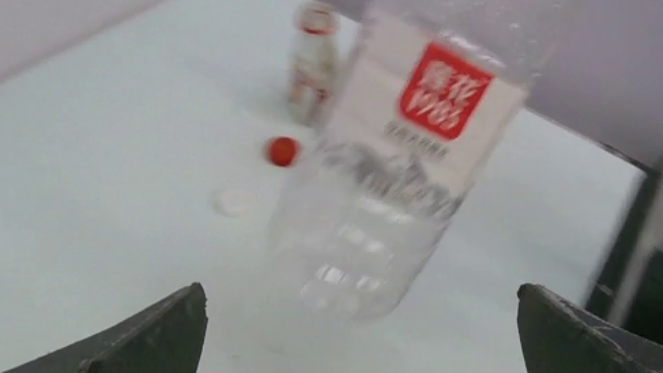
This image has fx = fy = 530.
Best lateral move for the gripper to line up with the bottle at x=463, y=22: right.
In image terms, the vertical direction the label must move to reach the bottle is up.
In image coordinates, the gripper lies on the following side of the label: left.
